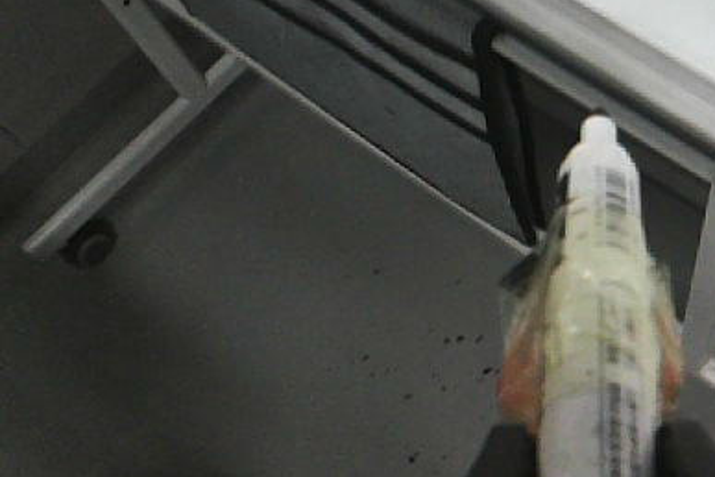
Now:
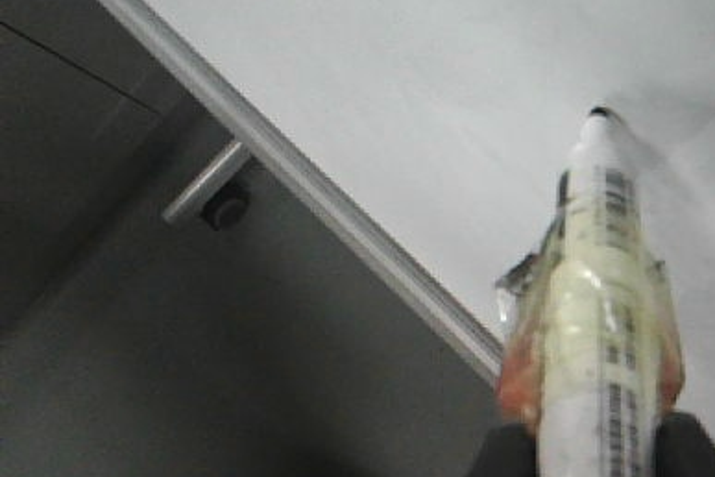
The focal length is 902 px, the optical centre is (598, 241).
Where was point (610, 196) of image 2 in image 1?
moved
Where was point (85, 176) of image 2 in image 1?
out of view
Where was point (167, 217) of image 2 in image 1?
[28, 248]
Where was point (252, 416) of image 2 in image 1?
[120, 455]
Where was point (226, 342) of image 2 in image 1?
[91, 381]
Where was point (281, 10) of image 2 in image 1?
out of view
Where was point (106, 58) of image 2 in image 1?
out of view
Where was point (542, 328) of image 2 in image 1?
moved
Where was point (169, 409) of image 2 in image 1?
[23, 456]
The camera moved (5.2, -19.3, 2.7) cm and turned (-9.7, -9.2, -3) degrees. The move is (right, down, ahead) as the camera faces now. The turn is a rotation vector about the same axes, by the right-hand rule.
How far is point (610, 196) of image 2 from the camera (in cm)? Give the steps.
In image 1: it moved, so can't triangulate
Depth by eye ≈ 14.6 cm
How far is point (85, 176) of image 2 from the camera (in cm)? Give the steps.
In image 1: out of view, so can't triangulate
Depth by eye ≈ 117.2 cm
